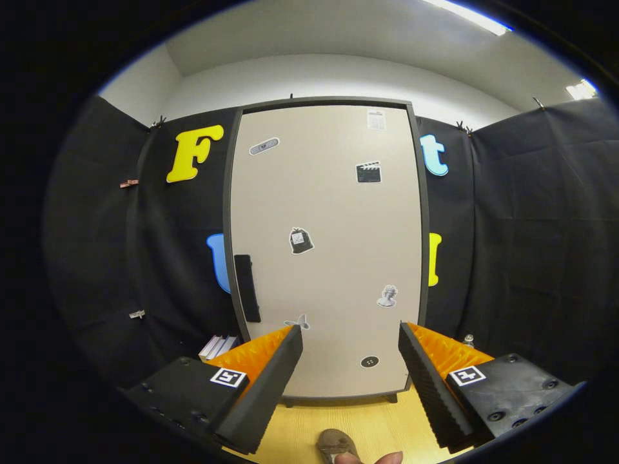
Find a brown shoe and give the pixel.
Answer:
(336, 443)

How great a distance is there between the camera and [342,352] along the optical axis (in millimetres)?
356

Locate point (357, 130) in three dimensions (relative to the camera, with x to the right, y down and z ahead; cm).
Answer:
(8.0, -22.0, 34.8)

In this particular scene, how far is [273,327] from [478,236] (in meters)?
0.972

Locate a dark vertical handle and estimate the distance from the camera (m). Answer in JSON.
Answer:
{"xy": [247, 287], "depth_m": 0.361}

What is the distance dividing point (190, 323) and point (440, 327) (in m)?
1.338

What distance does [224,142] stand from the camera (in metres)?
0.924

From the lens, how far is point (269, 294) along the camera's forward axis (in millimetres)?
362

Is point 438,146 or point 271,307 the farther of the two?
point 438,146

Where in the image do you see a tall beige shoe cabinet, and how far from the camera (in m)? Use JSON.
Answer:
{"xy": [326, 244], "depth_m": 0.357}

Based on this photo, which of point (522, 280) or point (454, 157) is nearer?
point (522, 280)

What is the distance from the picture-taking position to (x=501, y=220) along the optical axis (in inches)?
24.82

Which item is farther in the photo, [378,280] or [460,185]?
[460,185]

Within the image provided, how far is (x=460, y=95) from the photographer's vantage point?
0.948 m

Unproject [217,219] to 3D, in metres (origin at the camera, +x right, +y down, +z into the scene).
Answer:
(-0.427, -0.068, 0.914)

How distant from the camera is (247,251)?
36.2 cm

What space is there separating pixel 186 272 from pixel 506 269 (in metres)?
1.442

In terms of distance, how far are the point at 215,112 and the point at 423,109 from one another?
122.7cm

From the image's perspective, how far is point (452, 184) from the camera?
3.046 ft

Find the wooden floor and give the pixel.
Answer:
(378, 422)

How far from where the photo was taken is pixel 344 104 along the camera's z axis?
34.8 cm
